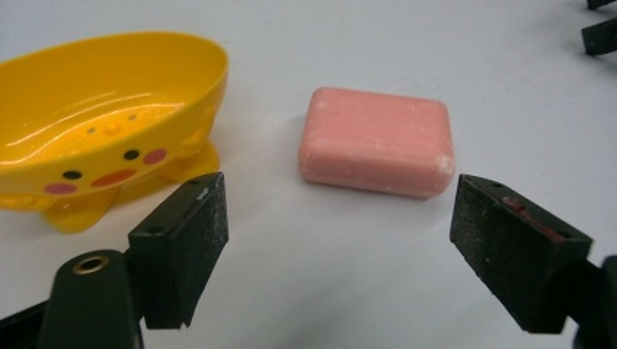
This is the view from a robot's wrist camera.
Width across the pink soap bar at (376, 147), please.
7.3 cm
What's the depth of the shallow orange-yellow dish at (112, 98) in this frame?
16.4 cm
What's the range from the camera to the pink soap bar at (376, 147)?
15.4 cm
